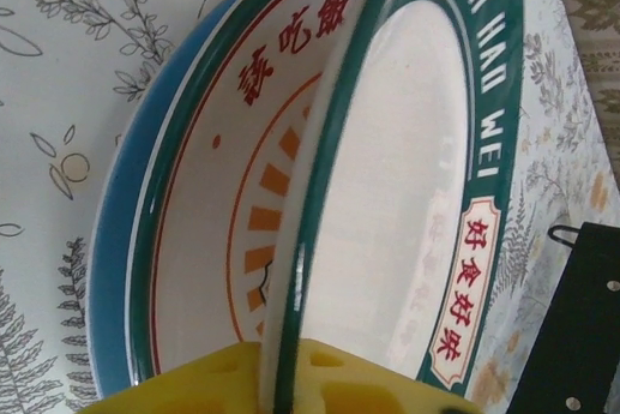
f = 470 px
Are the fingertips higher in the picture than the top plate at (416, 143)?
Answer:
no
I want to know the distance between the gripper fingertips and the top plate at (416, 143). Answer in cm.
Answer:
10.8 centimetres
